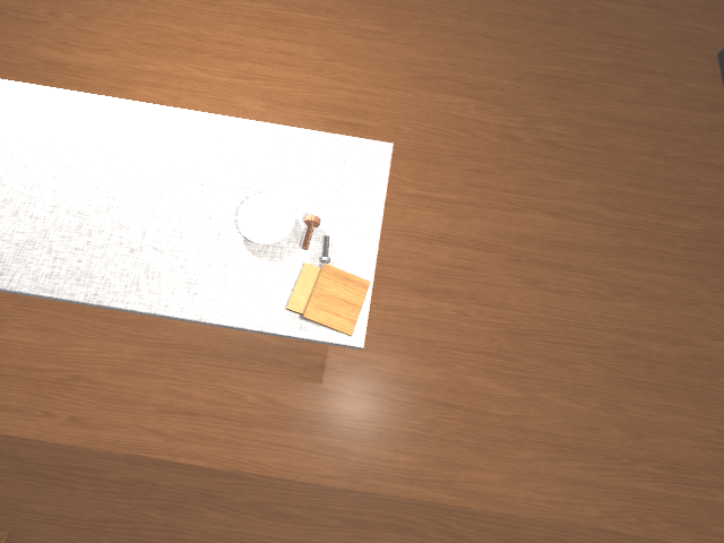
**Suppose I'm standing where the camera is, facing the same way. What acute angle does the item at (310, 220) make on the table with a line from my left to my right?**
79°

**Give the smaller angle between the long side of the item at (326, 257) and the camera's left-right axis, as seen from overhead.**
88°

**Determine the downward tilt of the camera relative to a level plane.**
70°

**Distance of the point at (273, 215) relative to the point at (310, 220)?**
102mm

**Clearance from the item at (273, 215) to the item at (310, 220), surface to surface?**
21mm

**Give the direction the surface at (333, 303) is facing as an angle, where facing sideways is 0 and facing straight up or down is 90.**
79°

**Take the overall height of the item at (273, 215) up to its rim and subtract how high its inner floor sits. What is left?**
13mm

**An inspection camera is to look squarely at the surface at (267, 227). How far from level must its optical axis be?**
90°

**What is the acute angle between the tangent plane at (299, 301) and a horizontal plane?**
0°

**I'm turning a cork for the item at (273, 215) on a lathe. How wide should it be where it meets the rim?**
135mm

